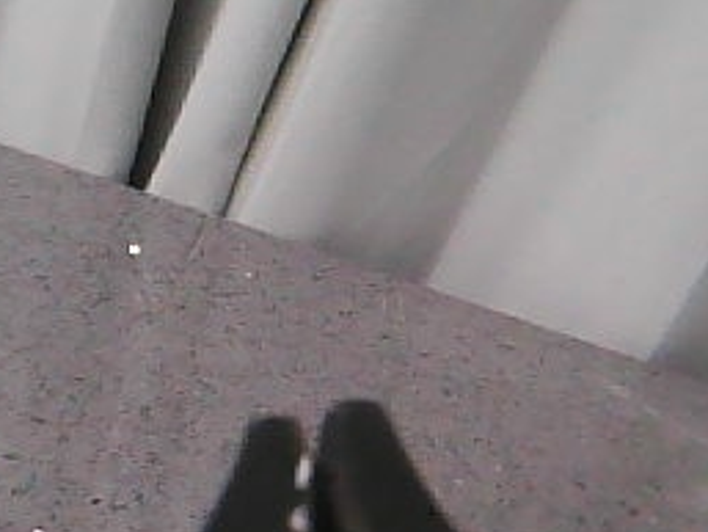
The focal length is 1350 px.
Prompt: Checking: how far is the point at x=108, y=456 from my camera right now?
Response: ~54.2 cm.

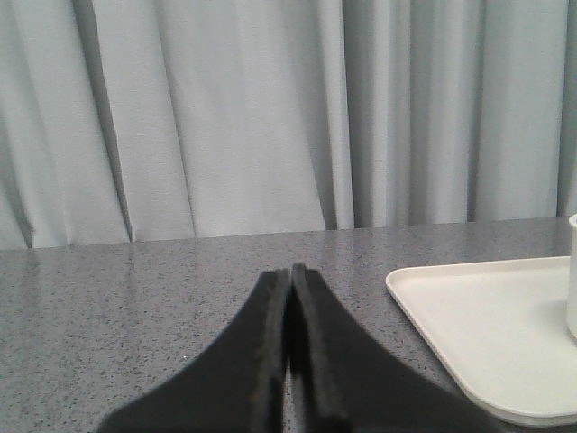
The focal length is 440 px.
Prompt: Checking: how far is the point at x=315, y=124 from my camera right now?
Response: ~64.4 cm.

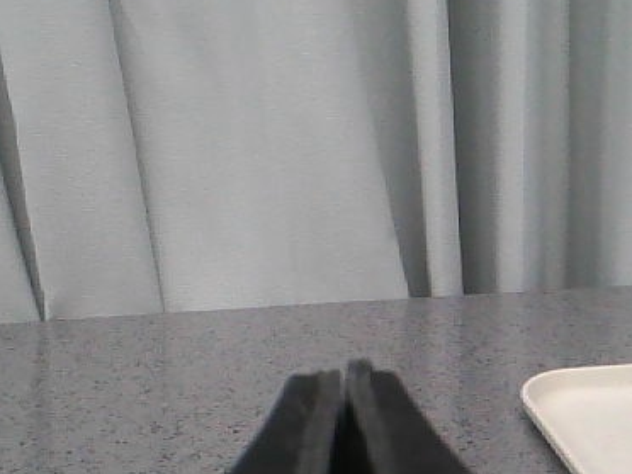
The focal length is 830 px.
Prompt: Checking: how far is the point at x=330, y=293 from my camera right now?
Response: ~65.2 cm.

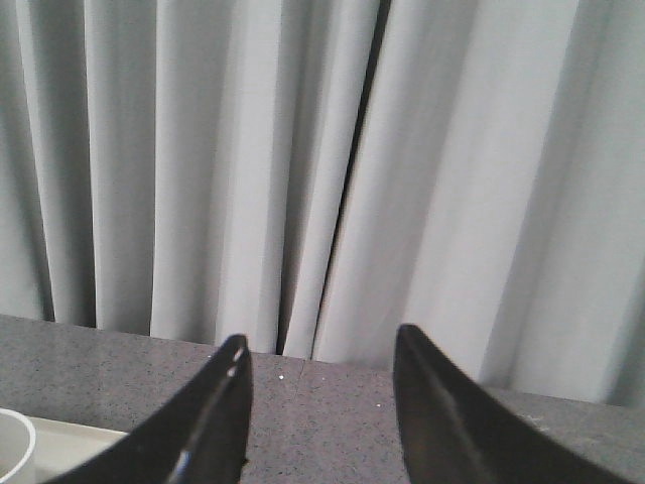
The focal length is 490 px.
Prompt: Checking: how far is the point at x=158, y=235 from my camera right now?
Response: ~67.6 cm.

